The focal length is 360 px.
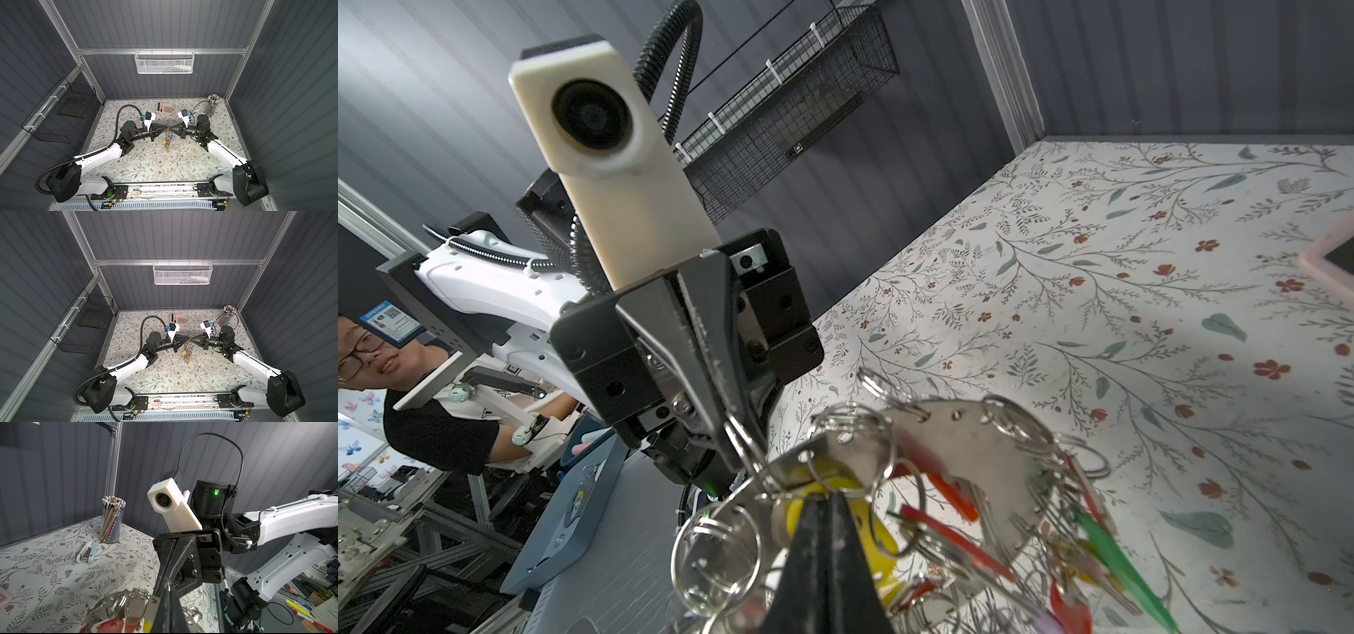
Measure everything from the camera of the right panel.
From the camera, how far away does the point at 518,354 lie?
389 mm

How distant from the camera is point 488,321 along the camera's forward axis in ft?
1.213

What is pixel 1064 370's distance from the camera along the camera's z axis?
34.8 cm

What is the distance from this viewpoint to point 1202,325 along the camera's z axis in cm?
30.3

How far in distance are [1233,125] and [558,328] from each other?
2.328 feet

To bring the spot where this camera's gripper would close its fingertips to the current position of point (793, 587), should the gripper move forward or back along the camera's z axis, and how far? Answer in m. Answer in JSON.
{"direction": "back", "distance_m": 0.032}

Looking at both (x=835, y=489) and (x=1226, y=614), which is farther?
(x=1226, y=614)

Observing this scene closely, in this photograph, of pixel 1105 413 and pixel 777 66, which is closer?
pixel 1105 413

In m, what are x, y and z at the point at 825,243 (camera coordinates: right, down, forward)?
(-0.006, -0.129, 0.749)

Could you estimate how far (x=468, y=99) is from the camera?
54.7cm

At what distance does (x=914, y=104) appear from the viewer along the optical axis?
2.239ft

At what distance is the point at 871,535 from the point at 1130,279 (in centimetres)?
41.6

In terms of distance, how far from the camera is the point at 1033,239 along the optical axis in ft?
1.651

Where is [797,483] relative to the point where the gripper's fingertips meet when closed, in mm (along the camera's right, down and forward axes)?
(-7, -7, 0)

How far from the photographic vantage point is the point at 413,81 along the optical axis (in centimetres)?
52.6

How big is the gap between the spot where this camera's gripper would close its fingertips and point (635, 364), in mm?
100

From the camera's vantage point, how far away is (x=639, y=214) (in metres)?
0.142

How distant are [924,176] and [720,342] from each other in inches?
28.55

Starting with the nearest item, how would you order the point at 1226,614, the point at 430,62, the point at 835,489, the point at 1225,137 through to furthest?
the point at 835,489
the point at 1226,614
the point at 1225,137
the point at 430,62

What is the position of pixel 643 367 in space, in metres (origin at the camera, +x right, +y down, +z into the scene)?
(-0.077, 0.023, 0.150)

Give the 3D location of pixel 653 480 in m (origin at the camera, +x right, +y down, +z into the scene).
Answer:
(-0.330, 0.307, 0.677)

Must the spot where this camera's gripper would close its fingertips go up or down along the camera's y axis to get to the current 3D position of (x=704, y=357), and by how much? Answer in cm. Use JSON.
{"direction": "up", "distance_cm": 3.7}

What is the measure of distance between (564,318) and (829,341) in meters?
0.528

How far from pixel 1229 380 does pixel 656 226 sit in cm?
40.2

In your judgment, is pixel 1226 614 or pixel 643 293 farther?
pixel 1226 614

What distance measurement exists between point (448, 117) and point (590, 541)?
70.9 cm

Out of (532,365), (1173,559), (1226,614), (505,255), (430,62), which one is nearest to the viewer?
(1226,614)
